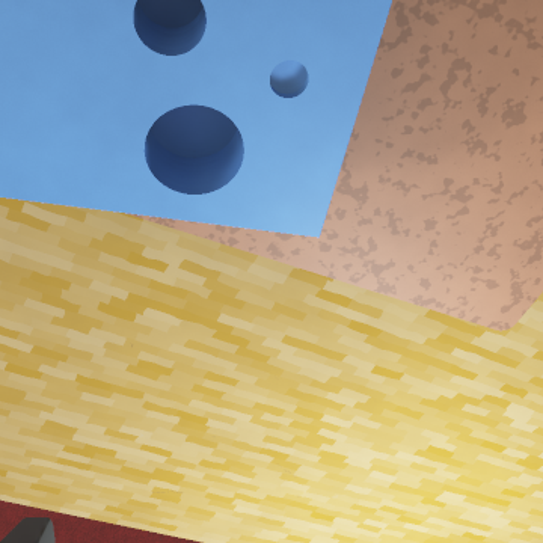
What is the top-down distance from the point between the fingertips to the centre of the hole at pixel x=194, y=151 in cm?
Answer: 6.7 centimeters.
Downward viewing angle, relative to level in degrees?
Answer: 53°.
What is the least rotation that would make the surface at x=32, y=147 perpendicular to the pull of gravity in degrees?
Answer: 0°.
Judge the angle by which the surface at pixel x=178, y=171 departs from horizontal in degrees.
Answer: 90°.
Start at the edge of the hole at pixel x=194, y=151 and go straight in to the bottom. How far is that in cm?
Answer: 4.3 centimeters.
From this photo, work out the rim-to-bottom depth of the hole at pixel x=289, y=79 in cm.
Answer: 0.5 centimeters.
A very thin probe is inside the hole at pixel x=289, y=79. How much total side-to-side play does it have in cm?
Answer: 2.0 centimeters.
